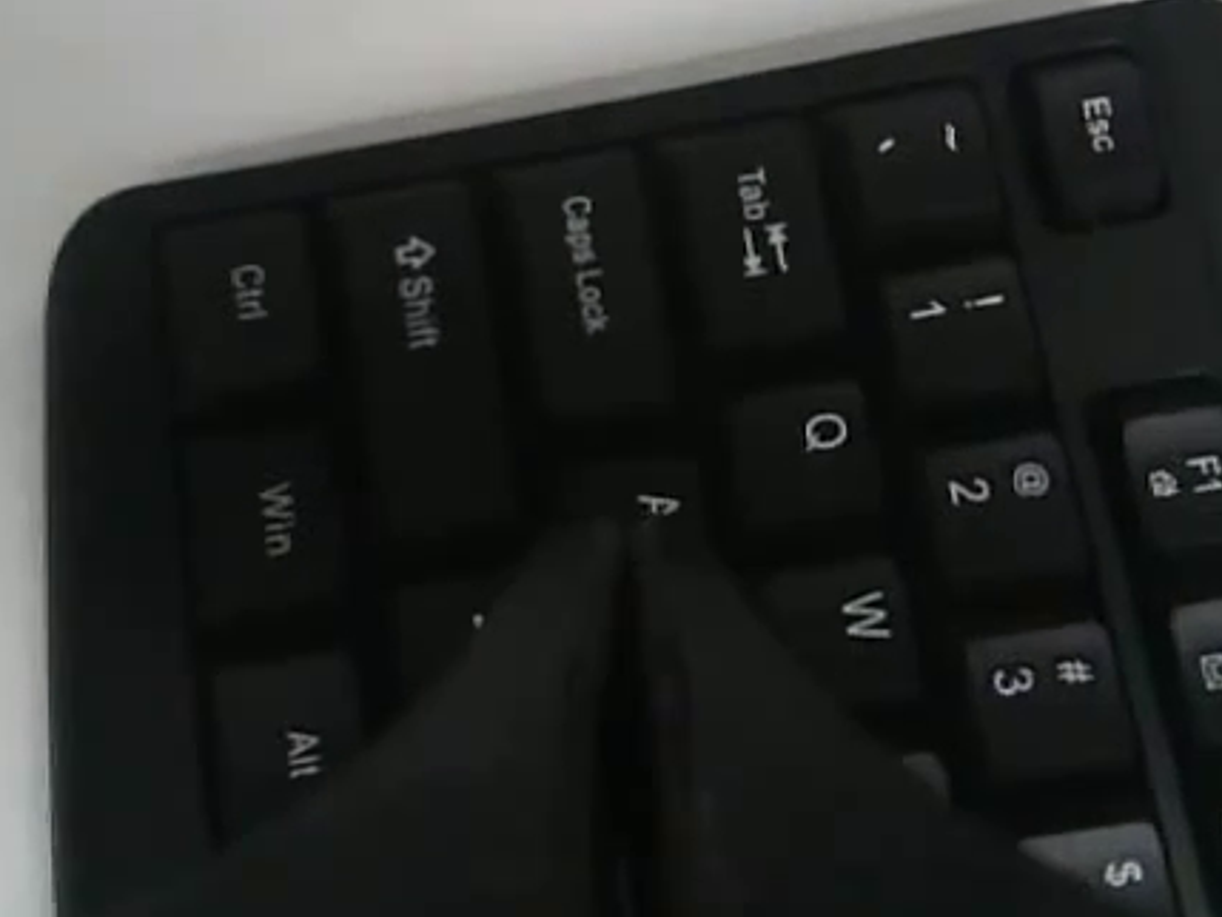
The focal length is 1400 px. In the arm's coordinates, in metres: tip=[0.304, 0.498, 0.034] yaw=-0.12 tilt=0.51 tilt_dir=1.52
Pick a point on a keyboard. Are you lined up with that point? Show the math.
Keyboard: at (952, 320)
Spot straight below the gripper: (624, 647)
Error right in the image ~ 0.034 m
Error up in the image ~ 0.035 m
Image right, in the arm's axes = (cos(yaw), sin(yaw)) = (cos(-0.12), sin(-0.12)) = (0.993, -0.120)
Image up, in the arm's axes = (-sin(yaw), cos(yaw)) = (0.120, 0.993)
Move = error right * image right + error up * image up = 0.034 * (0.993, -0.120) + 0.035 * (0.120, 0.993) = (0.038, 0.031) m
New position = tip + move = (0.304, 0.498) + (0.038, 0.031) = (0.342, 0.529) m
Distance to move = sqrt(0.038**2 + 0.031**2) = 0.049 m
Lined up (within 0.02 m)? 0.049 >= 0.02, so no
